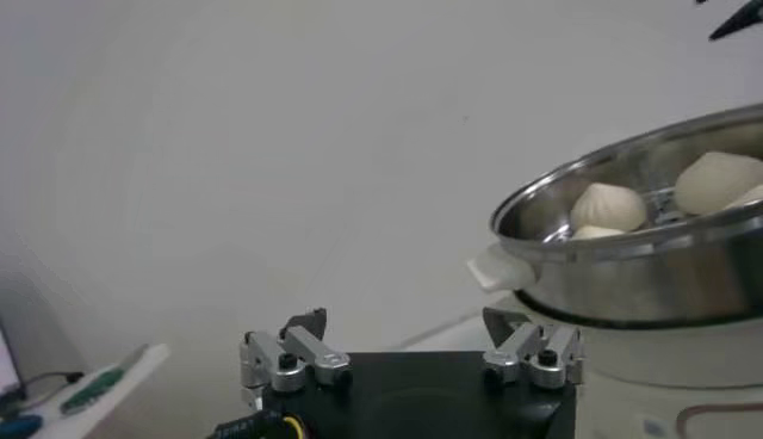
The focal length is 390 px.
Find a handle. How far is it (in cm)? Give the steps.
Pixel: (502, 272)
Edges: (480, 286), (520, 258)
Size in the image = sqrt((520 - 480)^2 + (286 - 258)^2) = 49 px
True size ≈ 4.3 cm
Distance from the camera = focal length * true size / size in the image = 390 * 4.3 / 49 = 34.2 cm
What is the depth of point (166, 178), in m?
0.642
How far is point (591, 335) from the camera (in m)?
0.303
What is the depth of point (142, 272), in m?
0.669
